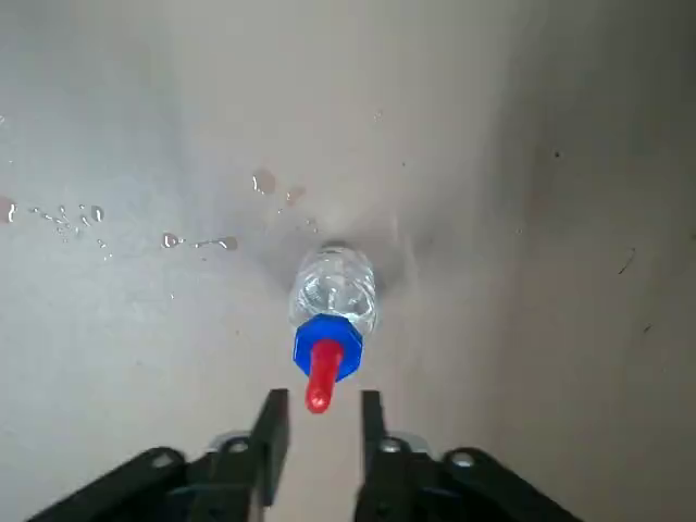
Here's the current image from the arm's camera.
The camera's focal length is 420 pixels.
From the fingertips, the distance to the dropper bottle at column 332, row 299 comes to eight centimetres.
